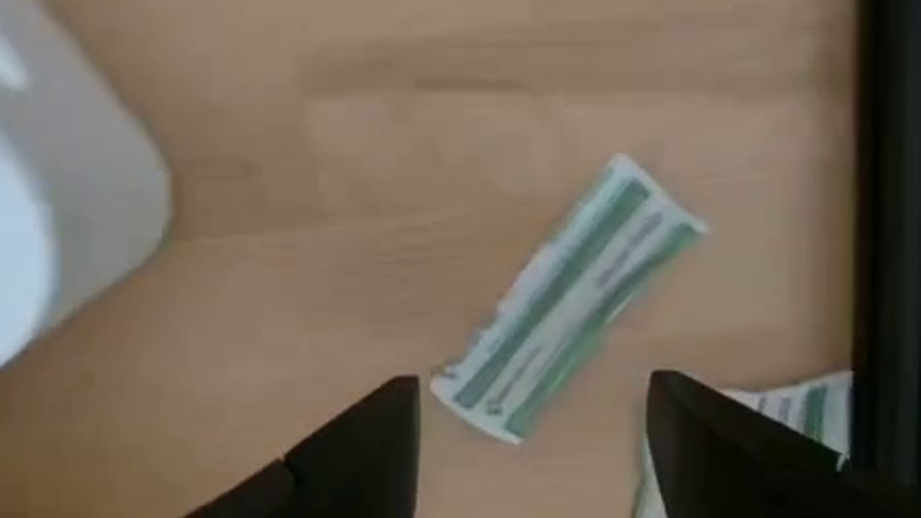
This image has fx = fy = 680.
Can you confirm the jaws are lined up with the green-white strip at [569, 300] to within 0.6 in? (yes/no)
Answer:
No.
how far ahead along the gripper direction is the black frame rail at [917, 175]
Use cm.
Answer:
8.6 cm.
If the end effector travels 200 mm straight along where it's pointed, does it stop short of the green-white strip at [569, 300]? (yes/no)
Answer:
No.
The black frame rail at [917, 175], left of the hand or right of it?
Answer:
Right.
